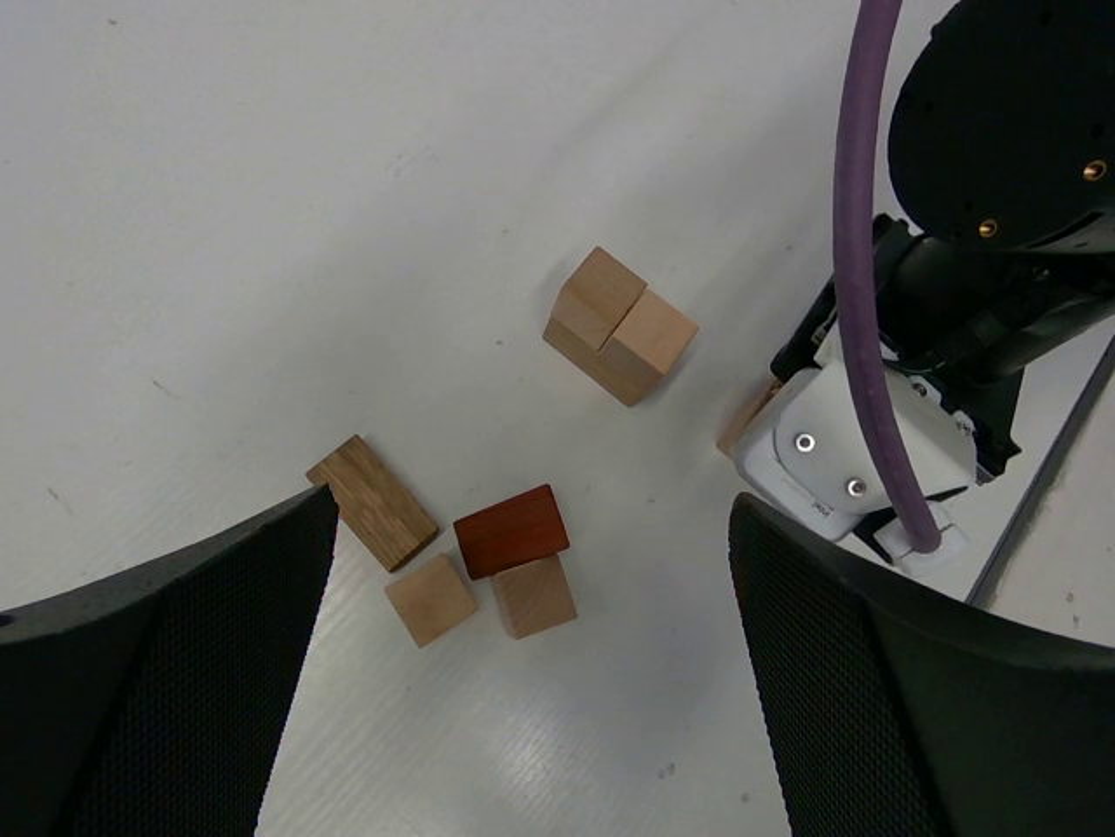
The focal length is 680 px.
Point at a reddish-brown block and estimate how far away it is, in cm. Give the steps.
Location: (520, 530)
Opposite edges: (500, 503), (520, 563)
Span in pixels = sqrt((520 - 500)**2 + (563 - 503)**2) = 63 px
Actual span ~ 2.8 cm
Distance from the camera = focal length * actual span / span in pixels = 680 * 2.8 / 63 = 30.2 cm
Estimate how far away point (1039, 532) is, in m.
0.380
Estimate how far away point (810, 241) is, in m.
0.406
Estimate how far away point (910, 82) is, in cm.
16.1
